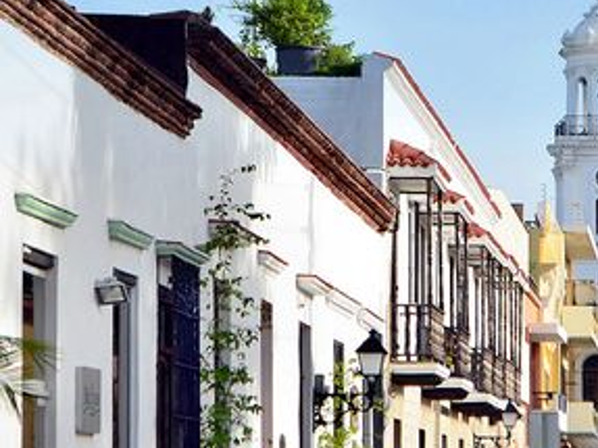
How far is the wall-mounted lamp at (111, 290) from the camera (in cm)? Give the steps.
Edge pixels: (94, 291), (127, 291)
Actual span ~ 25.5 cm
Apparent span = 127 - 94 = 33 px
Focal length ~ 2570 px
Depth = focal length * actual span / apparent span = 2570 * 25.5 / 33 = 1985.9 cm
